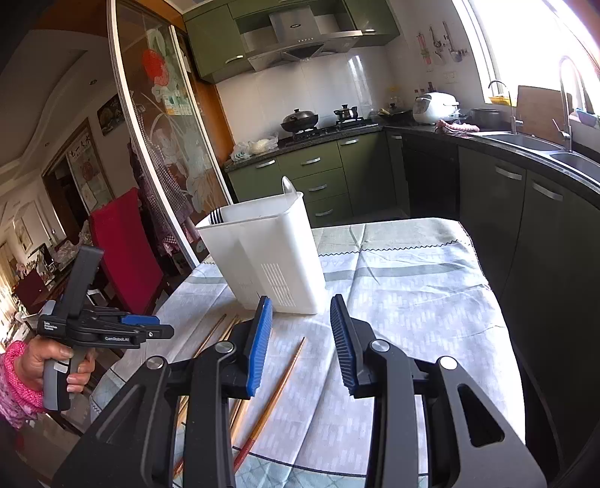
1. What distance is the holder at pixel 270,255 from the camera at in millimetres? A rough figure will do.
267 mm
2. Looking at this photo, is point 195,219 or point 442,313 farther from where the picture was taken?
point 195,219
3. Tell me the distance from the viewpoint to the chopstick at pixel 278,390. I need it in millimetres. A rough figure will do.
223 mm
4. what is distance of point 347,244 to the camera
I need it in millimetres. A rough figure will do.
438 mm
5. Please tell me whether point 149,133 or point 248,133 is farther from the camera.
point 248,133
